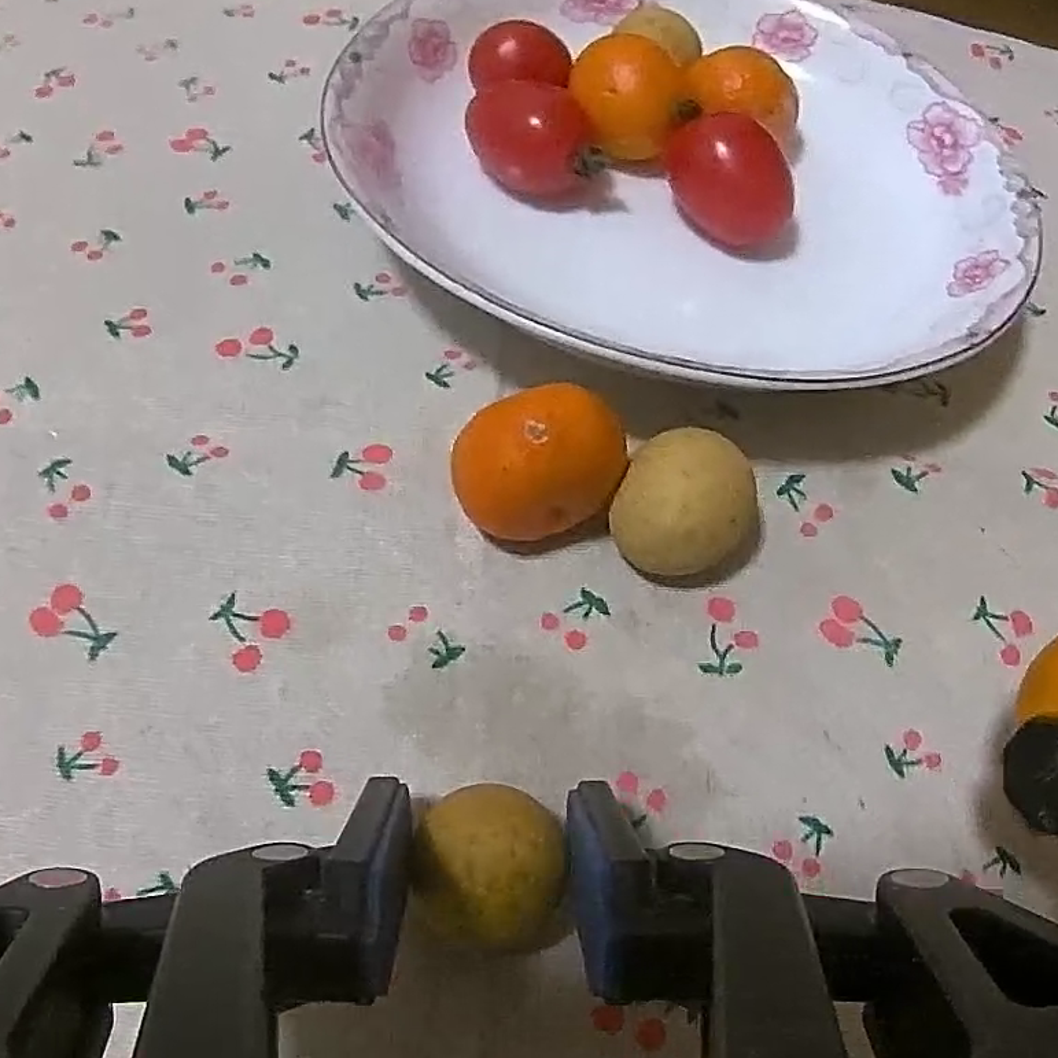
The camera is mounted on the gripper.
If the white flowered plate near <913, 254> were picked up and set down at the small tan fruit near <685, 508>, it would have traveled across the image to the left.
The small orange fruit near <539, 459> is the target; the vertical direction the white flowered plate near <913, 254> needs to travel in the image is down.
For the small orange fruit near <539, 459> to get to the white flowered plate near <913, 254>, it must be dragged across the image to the right.
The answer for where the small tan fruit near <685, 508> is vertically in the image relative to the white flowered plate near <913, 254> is down.
